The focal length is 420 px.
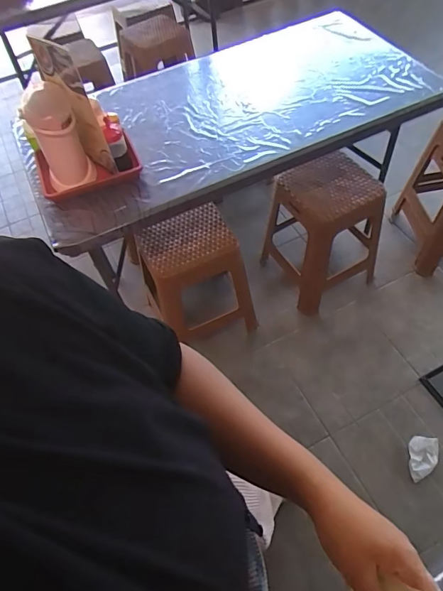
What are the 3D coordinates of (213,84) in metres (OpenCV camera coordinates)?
(-0.026, -0.674, 1.343)

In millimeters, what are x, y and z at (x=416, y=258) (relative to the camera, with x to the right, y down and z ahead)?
(810, -152, 1744)

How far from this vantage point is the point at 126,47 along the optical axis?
226.5 centimetres

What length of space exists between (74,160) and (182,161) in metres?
0.28

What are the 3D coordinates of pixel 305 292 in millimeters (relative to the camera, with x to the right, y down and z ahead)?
(336, -13, 1674)

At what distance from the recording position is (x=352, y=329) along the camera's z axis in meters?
1.65

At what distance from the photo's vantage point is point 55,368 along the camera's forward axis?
243mm

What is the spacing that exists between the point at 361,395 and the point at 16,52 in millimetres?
2208

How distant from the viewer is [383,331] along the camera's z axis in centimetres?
162.8

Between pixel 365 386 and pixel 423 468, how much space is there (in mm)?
303

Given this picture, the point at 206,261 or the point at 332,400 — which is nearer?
the point at 206,261

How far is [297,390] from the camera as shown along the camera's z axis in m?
1.50

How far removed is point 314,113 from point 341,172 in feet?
1.07

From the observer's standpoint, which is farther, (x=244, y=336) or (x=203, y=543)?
(x=244, y=336)

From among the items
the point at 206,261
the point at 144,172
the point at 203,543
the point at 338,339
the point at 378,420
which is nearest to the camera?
the point at 203,543

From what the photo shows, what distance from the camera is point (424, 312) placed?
1.65 metres

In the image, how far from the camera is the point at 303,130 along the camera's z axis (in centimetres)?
116.7

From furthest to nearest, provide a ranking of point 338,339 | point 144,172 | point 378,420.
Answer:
point 338,339 > point 378,420 > point 144,172

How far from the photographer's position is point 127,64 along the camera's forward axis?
2359 mm

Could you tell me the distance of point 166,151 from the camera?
46.28 inches

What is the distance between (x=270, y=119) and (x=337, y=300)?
800 mm

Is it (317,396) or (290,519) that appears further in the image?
(317,396)

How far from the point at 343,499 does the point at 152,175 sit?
0.94m
